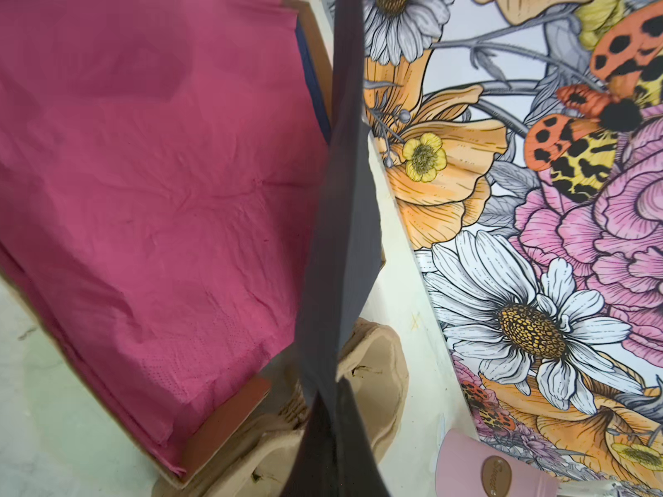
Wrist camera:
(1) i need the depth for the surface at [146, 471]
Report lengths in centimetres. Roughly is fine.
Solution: roughly 18 cm
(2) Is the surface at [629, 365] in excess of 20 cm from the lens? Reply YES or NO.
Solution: YES
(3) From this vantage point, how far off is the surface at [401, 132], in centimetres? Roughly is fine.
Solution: roughly 35 cm
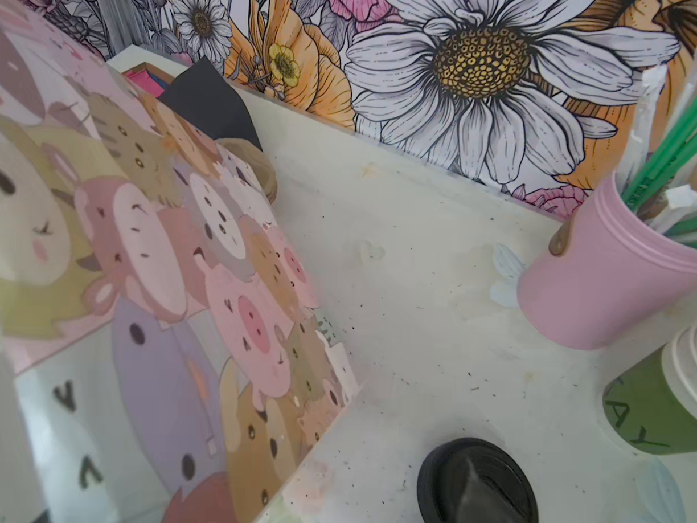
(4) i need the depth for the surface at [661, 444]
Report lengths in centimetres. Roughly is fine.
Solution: roughly 36 cm
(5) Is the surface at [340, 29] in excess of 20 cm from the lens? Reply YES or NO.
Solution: YES
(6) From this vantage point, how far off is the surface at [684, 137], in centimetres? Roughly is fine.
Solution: roughly 35 cm
